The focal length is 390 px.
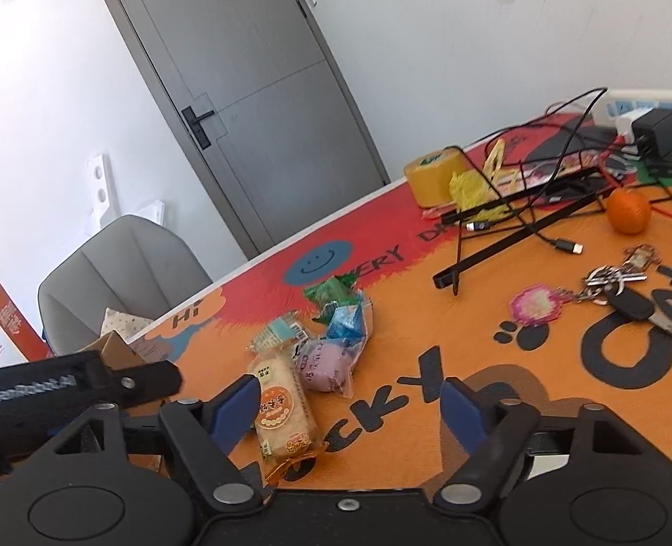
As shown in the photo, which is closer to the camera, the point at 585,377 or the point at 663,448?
the point at 663,448

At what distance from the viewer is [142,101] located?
1.628 metres

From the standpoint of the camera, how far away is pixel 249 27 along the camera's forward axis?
5.352 feet

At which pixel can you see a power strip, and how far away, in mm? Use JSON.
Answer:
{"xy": [649, 101], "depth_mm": 330}

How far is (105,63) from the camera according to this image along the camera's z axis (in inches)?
58.59

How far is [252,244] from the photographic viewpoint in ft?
6.755

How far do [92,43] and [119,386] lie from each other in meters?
2.119

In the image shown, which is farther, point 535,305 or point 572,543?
point 535,305

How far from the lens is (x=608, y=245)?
27.0 centimetres

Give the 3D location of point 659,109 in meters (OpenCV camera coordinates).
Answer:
(0.377, -0.199, 0.306)

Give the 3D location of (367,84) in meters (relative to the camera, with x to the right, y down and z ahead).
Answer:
(0.135, -0.848, 1.595)

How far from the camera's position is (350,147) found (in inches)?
78.58

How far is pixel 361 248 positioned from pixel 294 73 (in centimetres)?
165.6

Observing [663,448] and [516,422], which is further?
[663,448]

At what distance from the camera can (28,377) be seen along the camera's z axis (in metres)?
0.099

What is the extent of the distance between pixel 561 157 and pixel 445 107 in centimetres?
84.8

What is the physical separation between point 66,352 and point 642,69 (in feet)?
4.316

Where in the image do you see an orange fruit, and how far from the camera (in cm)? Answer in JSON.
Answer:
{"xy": [628, 211], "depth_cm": 25.4}

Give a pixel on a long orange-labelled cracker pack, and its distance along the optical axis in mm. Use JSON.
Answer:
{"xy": [280, 410], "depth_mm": 249}

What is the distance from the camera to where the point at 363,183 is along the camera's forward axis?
208.9cm

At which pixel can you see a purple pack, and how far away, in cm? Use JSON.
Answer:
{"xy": [324, 364], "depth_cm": 28.3}
